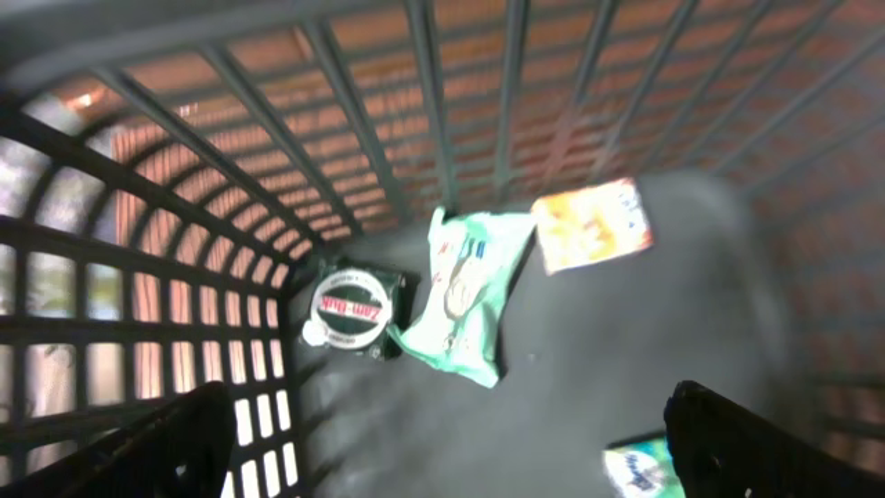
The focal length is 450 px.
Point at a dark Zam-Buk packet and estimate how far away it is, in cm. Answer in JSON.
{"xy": [357, 292], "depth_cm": 32.4}
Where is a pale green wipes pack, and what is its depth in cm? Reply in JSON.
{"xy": [477, 241], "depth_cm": 32.5}
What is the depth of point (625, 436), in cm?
31.2
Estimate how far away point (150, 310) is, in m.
0.212
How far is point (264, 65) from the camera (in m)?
0.164
